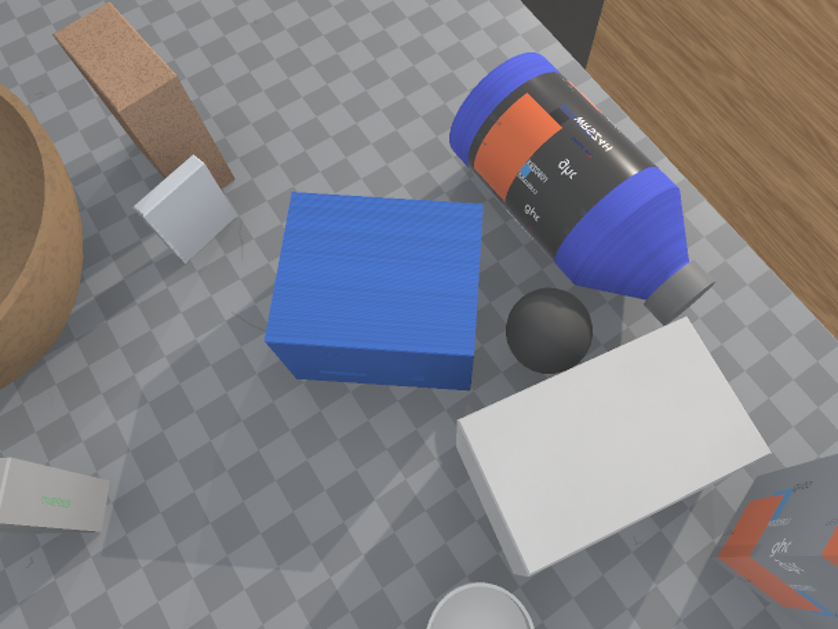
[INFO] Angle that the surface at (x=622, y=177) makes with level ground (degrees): 3 deg
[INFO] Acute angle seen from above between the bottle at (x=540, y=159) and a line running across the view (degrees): 54 deg
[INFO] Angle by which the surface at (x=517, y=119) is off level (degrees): 25 deg
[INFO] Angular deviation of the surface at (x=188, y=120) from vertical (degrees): 0 deg
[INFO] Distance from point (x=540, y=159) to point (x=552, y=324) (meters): 0.07 meters
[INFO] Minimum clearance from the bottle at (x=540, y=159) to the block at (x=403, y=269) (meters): 0.02 meters
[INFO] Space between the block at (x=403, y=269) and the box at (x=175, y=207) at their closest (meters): 0.05 meters
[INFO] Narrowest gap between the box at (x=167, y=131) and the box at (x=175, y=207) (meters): 0.01 meters
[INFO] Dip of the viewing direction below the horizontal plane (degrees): 69 deg
